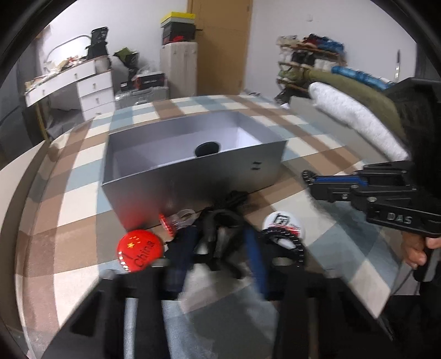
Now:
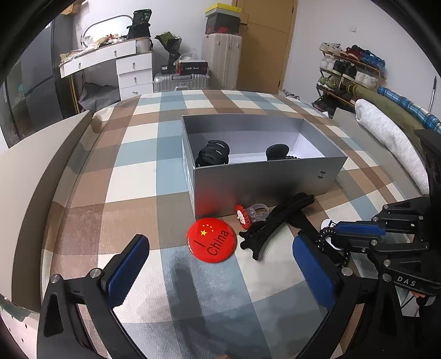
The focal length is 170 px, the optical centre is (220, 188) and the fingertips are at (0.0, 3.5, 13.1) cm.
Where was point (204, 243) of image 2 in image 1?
[131, 255]
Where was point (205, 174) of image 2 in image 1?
[114, 188]
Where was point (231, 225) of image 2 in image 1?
[159, 235]
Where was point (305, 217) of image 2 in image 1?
[242, 216]
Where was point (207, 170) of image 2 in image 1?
[115, 183]
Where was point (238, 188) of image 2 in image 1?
[158, 195]
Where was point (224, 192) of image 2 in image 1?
[144, 202]
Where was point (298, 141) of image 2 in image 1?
[239, 136]
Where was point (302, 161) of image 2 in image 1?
[226, 154]
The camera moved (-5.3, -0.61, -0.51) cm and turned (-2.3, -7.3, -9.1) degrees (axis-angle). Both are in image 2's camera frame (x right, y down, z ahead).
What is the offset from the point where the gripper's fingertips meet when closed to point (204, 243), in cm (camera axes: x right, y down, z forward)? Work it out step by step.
In image 1: (131, 255)
Lens distortion: too large to triangulate
Depth ~ 13.9 cm
Right of the camera = (x - centre x) * depth / focal length = (204 - 220) * 13.9 / 170 = -1.3 cm
Down from the camera = (y - centre y) * depth / focal length = (243 - 188) * 13.9 / 170 = 4.5 cm
Offset = (right, down, depth) - fingertips = (-1.3, 4.5, 13.9) - (0.0, 3.5, 13.1) = (-1.3, 1.0, 0.8) cm
Would closing now pinch that exact spot? maybe
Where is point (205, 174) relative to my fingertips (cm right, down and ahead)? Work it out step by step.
In image 1: (114, 188)
Lens distortion: too large to triangulate
Depth ~ 12.0 cm
Right of the camera = (x - centre x) * depth / focal length = (205 - 220) * 12.0 / 170 = -1.1 cm
Down from the camera = (y - centre y) * depth / focal length = (174 - 188) * 12.0 / 170 = -1.0 cm
Offset = (right, down, depth) - fingertips = (-1.1, -1.0, 12.0) - (0.0, 3.5, 13.1) = (-1.1, -4.5, -1.1) cm
Would closing now pinch that exact spot? no
